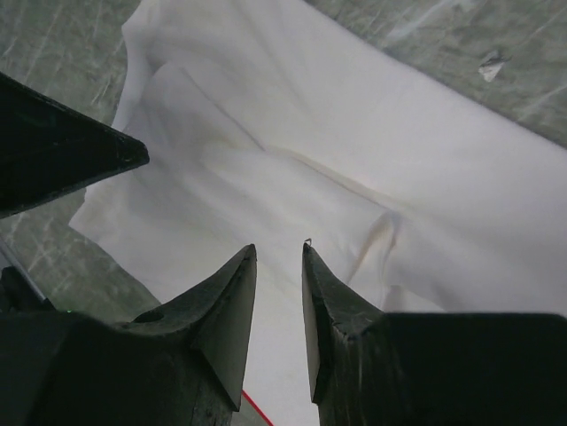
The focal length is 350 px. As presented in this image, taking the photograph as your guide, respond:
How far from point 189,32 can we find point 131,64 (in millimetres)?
68

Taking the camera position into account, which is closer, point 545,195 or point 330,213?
point 545,195

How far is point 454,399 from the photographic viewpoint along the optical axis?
0.096 ft

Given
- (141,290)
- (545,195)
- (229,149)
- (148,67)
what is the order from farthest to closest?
(141,290), (148,67), (229,149), (545,195)

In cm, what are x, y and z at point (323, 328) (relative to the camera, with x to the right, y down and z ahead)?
(0.6, 2.2, 6.5)

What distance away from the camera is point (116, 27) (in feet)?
0.986

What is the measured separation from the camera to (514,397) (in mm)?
29

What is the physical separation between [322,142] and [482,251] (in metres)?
0.108

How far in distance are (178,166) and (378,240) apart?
0.567 feet

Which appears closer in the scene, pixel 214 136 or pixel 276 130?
pixel 276 130

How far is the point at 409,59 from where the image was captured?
188 millimetres

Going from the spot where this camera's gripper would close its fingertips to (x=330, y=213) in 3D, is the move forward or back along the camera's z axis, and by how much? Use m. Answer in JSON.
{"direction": "forward", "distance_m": 0.061}

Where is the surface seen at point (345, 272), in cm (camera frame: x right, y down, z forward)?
(3.3, 3.6, 20.9)

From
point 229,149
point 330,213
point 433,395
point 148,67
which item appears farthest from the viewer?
point 148,67

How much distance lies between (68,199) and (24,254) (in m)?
0.137

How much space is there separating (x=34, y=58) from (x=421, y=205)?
0.421 metres

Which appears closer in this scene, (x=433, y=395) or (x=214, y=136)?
(x=433, y=395)

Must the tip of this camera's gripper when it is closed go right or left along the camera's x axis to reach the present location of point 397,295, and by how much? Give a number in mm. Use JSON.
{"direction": "right", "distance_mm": 66}

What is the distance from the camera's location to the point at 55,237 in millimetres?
395

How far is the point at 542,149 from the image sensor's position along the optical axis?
161mm

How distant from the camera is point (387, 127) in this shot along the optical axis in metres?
0.195

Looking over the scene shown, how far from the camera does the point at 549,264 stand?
0.537 feet

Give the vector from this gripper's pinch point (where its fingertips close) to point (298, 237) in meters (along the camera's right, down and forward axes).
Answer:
(0.010, -0.002, 0.077)

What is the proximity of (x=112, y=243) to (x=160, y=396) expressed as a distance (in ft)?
1.047

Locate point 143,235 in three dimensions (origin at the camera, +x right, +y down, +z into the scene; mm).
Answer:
(-132, 22, 313)

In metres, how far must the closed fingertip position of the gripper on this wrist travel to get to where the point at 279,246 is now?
0.086

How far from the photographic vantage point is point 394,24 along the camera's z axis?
190mm
